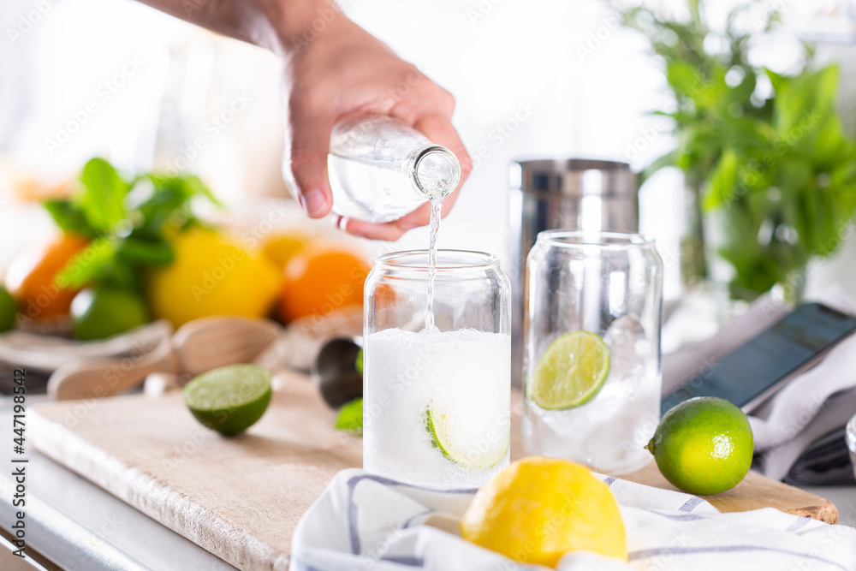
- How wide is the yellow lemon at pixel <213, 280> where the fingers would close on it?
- The width across the yellow lemon at pixel <213, 280> works out to 6.0 cm.
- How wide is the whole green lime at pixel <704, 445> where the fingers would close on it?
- The width across the whole green lime at pixel <704, 445> works out to 5.4 cm.
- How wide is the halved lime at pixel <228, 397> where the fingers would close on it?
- The width across the halved lime at pixel <228, 397> works out to 4.8 cm.
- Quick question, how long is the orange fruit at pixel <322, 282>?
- At its longest, the orange fruit at pixel <322, 282> measures roughly 7.0 cm.
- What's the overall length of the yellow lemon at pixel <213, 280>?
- Based on the photo, the length of the yellow lemon at pixel <213, 280> is estimated at 9.5 cm.
